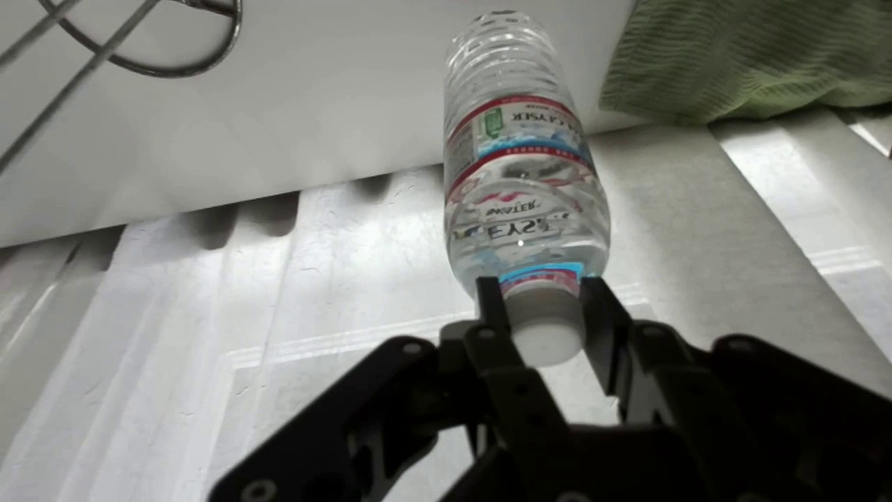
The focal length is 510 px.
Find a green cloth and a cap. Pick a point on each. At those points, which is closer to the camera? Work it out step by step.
Green cloth: at (716, 58), depth ≈ 35.5 cm
Cap: at (543, 307), depth ≈ 16.2 cm
Compare the depths: 16.2 < 35.5
Closer to the camera: cap
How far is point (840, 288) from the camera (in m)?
0.304
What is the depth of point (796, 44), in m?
0.325
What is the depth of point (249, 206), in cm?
46.1
